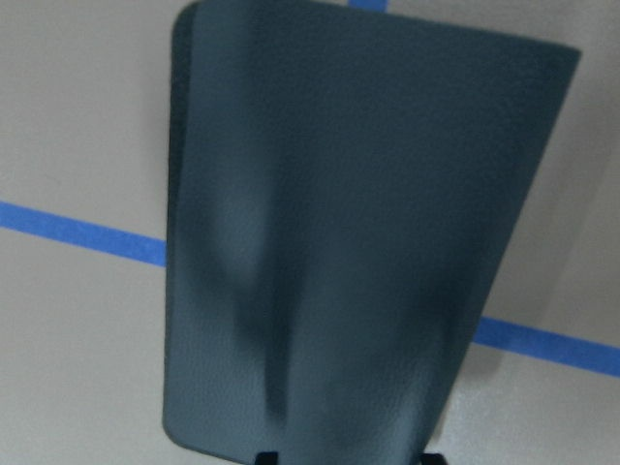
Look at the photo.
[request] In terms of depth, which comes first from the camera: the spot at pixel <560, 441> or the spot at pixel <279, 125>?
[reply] The spot at pixel <279, 125>
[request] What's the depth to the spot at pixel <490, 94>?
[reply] Approx. 4 in
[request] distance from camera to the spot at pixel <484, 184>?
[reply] Approx. 5 in
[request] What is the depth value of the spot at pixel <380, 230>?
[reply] Approx. 5 in
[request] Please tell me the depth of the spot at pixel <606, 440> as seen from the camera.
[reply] Approx. 6 in
